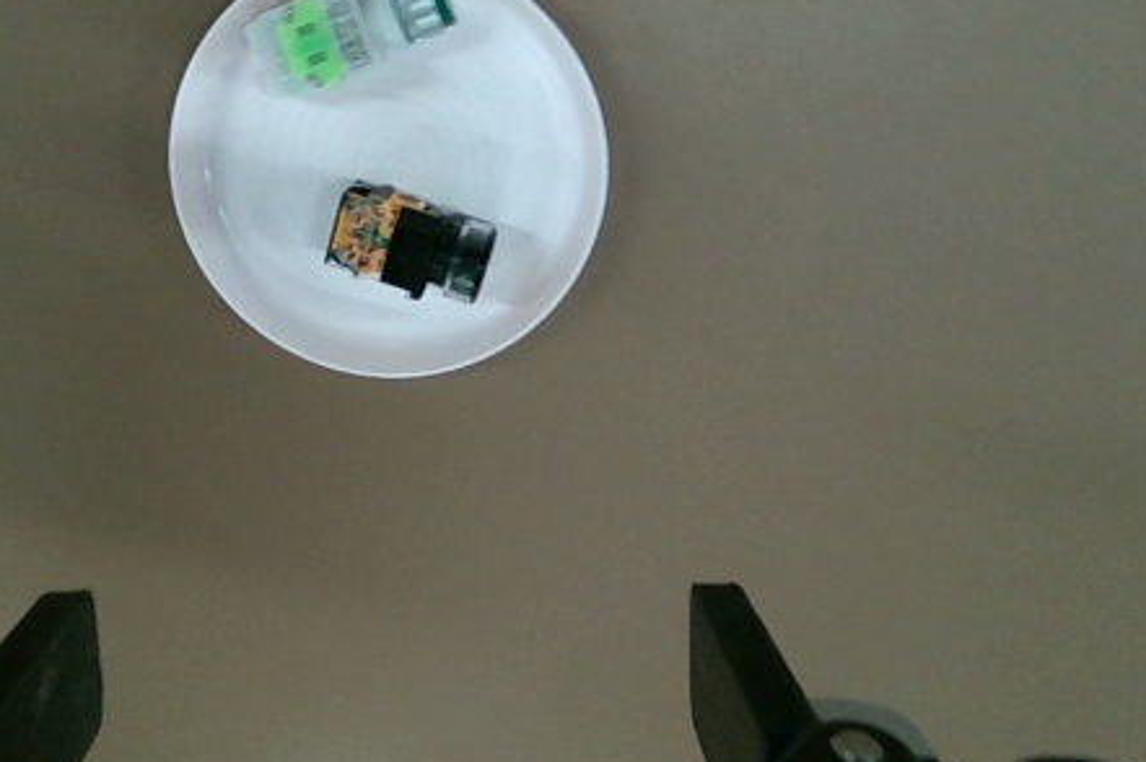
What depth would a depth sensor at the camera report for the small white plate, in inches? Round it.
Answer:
Approx. 17 in
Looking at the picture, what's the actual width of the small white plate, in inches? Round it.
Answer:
Approx. 7 in
